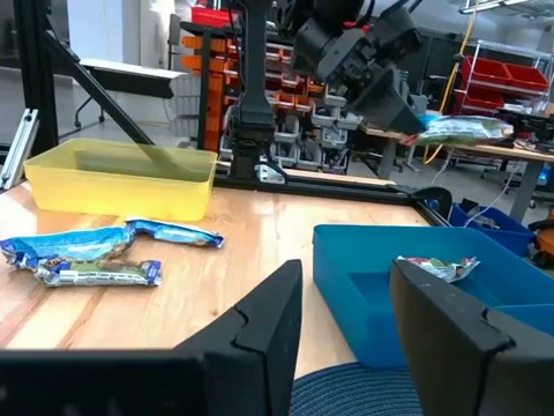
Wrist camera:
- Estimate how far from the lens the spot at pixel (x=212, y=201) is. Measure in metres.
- about 0.682 metres
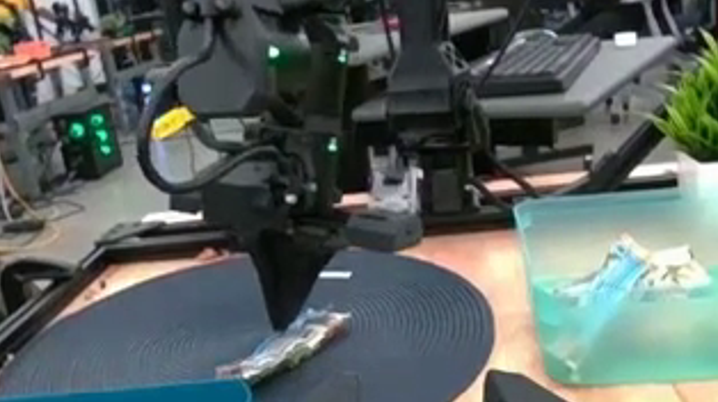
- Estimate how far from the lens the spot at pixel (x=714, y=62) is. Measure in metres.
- about 0.653 metres
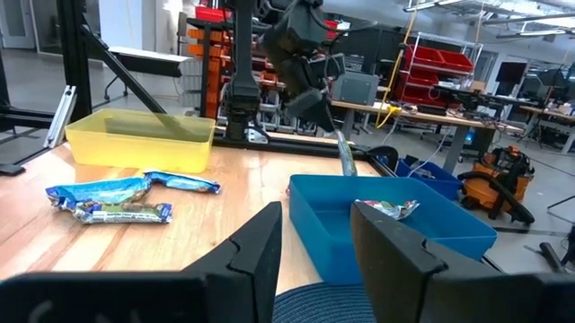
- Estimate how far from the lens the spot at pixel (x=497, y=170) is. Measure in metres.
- about 2.459 metres
